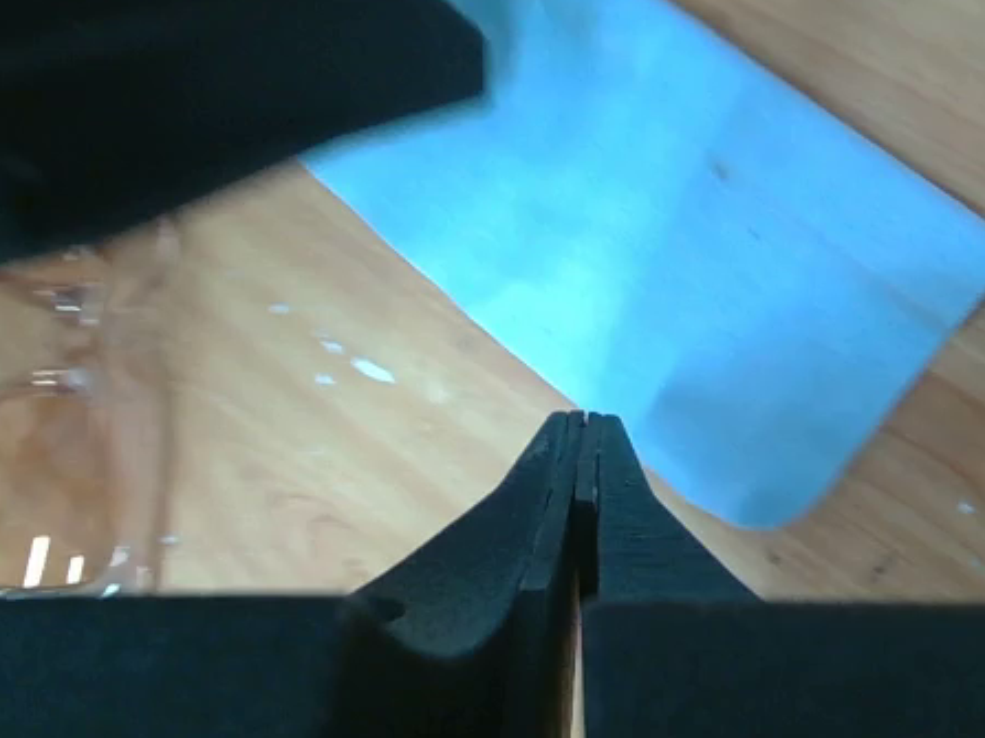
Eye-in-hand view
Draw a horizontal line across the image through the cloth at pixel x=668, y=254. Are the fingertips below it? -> Yes.
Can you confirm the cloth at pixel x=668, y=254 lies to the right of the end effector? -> Yes.
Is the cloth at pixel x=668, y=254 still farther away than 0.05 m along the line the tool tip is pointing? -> No.
